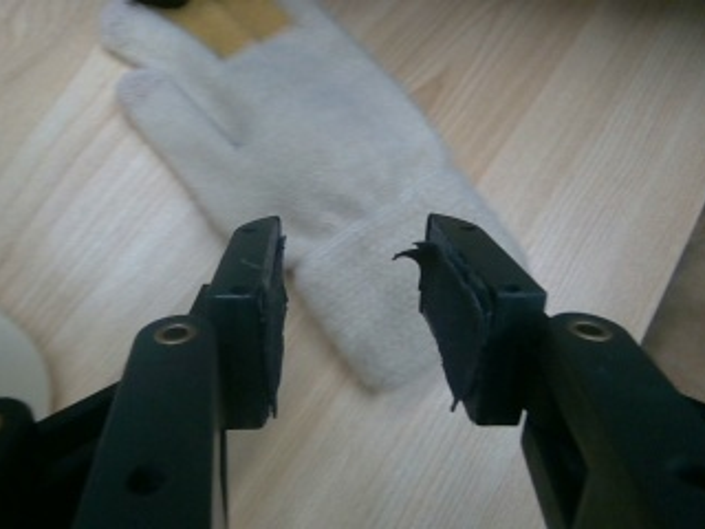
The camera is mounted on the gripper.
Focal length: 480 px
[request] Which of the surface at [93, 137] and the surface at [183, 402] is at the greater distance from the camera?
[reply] surface at [93, 137]
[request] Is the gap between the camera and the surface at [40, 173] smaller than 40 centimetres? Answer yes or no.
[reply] yes
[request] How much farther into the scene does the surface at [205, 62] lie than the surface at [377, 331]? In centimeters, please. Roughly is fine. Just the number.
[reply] 3
